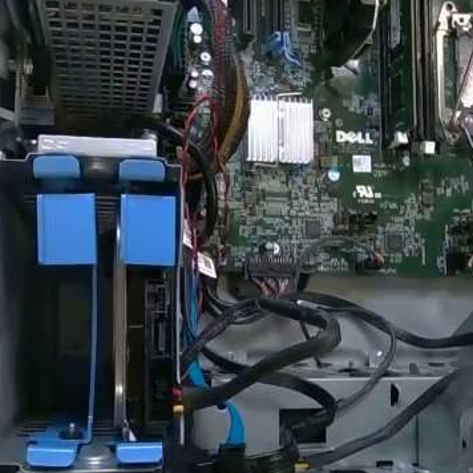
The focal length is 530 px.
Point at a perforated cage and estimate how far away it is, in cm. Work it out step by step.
Pixel: (106, 40)
Opposite edges: (52, 57), (163, 64)
Span in the image = sqrt((163 - 52)^2 + (64 - 57)^2) = 111 px
Actual span: about 4.9 cm
Depth = focal length * actual span / span in the image = 530 * 4.9 / 111 = 23.4 cm
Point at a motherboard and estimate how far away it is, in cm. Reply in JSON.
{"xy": [384, 176], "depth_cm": 35.5}
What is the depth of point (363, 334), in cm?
35.9
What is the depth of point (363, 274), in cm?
35.3
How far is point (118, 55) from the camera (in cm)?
23.1
